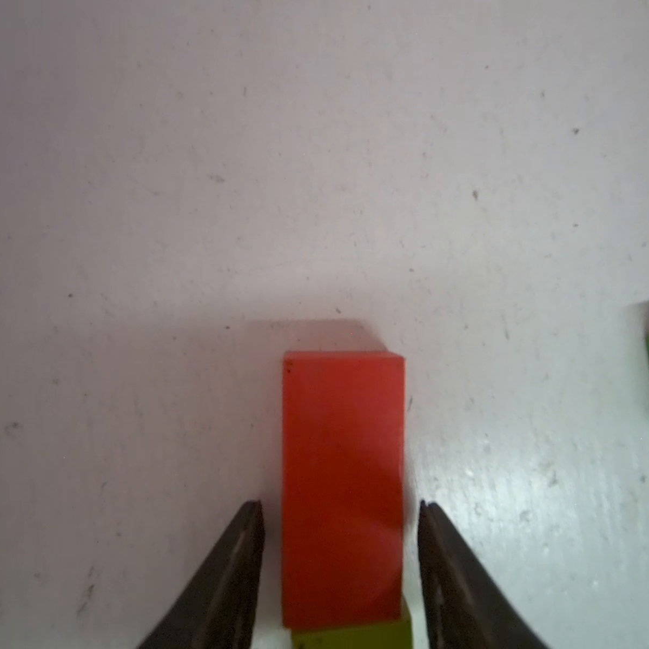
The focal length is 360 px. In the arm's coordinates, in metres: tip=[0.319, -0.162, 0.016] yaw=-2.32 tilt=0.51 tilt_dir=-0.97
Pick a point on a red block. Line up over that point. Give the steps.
Red block: at (342, 449)
Going straight down, the gripper lands at: (337, 524)
Gap right in the image ≈ 0.001 m
Gap up in the image ≈ 0.021 m
Image right, in the arm's axes = (cos(yaw), sin(yaw)) = (cos(-2.32), sin(-2.32)) = (-0.681, -0.732)
Image up, in the arm's axes = (-sin(yaw), cos(yaw)) = (0.732, -0.681)
Move = gap right * image right + gap up * image up = 0.001 * (-0.681, -0.732) + 0.021 * (0.732, -0.681) = (0.015, -0.015) m
Target = tip + move = (0.319, -0.162) + (0.015, -0.015) = (0.334, -0.177) m
Distance to move = sqrt(0.015^2 + (-0.015)^2) = 0.021 m
Lined up before the move (within 0.02 m)? 0.021 >= 0.02, so no
